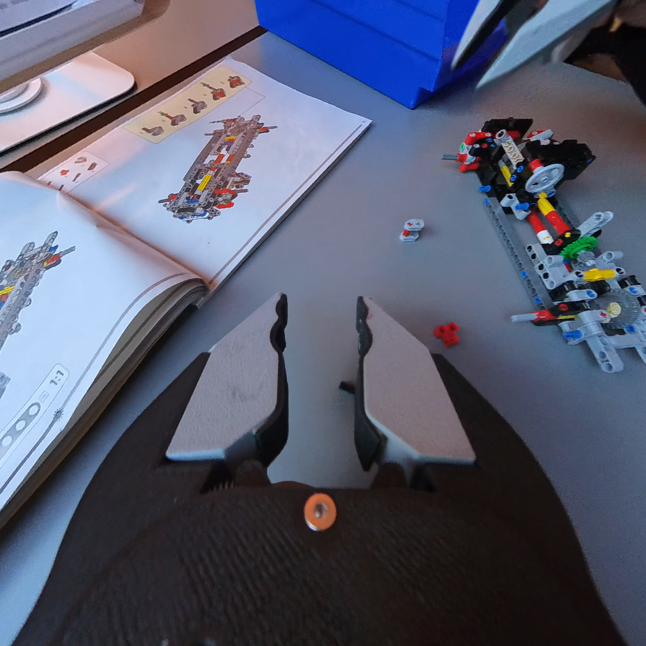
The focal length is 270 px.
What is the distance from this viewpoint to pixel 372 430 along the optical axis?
0.07 meters

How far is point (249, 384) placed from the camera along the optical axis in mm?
81

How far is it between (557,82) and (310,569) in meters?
0.57

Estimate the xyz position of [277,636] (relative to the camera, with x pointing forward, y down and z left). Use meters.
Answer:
(0.037, 0.043, 0.006)

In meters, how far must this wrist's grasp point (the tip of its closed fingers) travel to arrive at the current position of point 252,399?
0.09

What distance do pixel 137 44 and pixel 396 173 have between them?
369 millimetres

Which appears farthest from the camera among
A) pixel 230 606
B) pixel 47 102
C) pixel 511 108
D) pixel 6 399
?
pixel 511 108

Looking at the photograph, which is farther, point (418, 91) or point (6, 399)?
point (418, 91)

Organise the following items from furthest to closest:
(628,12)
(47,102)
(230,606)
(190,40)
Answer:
(190,40), (47,102), (628,12), (230,606)

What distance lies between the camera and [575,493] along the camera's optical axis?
0.16m

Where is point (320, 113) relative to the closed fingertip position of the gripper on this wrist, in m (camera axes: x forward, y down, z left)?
(0.141, -0.211, 0.002)

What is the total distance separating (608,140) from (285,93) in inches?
14.64

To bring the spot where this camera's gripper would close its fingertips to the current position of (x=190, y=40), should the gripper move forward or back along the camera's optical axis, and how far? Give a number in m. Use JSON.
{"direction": "forward", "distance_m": 0.198}

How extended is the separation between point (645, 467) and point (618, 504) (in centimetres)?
3.2

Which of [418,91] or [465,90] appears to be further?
[465,90]

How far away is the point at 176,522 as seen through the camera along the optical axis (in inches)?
1.90

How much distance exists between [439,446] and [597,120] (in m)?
0.48

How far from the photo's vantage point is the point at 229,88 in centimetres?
30.1

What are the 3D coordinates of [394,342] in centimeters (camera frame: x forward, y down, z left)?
(9.8, 0.7, -2.6)

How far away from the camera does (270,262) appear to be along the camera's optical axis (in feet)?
0.70

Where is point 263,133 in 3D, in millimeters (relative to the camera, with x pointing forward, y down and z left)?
(273, -192, 60)

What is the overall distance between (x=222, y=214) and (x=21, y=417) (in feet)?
0.58

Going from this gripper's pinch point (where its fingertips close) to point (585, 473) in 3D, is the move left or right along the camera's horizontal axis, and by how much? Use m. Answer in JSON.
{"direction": "right", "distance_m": 0.156}

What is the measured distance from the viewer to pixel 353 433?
0.538 ft

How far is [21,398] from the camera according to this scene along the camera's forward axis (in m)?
0.14

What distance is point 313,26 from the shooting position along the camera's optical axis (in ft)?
1.06
